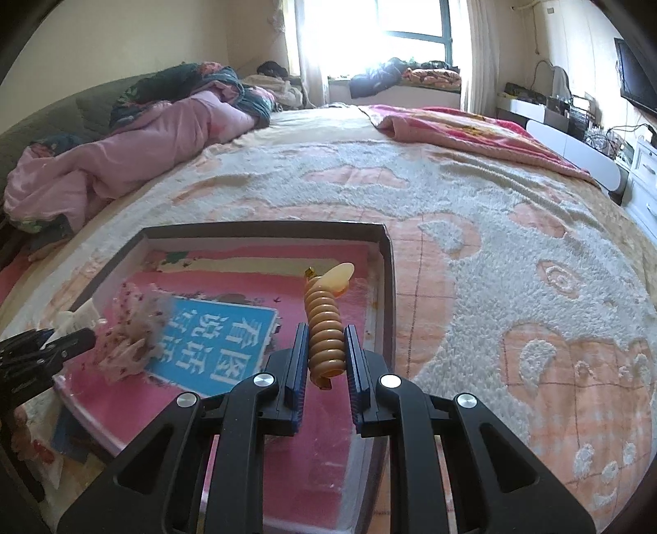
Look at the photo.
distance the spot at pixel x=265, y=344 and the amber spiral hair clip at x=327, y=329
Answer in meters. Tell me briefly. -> It's about 0.074 metres.
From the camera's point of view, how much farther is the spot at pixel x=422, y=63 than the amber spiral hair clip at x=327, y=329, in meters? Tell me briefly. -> 1.738 metres more distance.
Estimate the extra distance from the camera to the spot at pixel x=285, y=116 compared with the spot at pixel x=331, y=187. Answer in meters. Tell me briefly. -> 0.816 metres behind.
